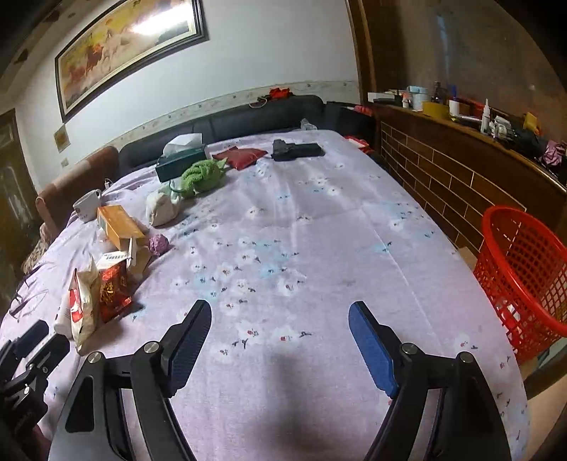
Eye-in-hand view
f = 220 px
The spot at pixel <351, 111> is more remote from the camera than the spot at pixel <219, 284> by 83.9 centimeters.
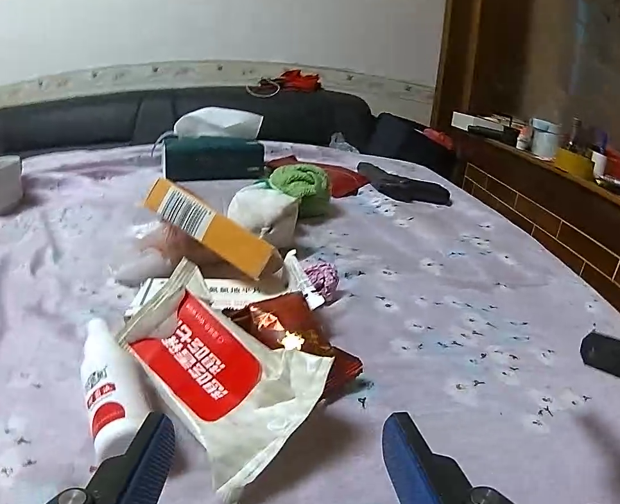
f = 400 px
The spot at pixel <343, 124> is more remote from the camera than the tilted orange box at <212, 227> by 134.7 centimeters.
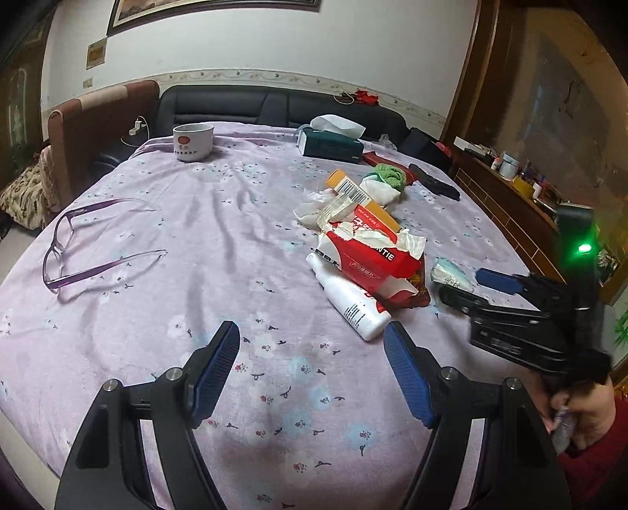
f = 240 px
The spot at pixel <403, 141> is more remote from the camera than the white bottle at <353, 302> by 116.1 centimeters.
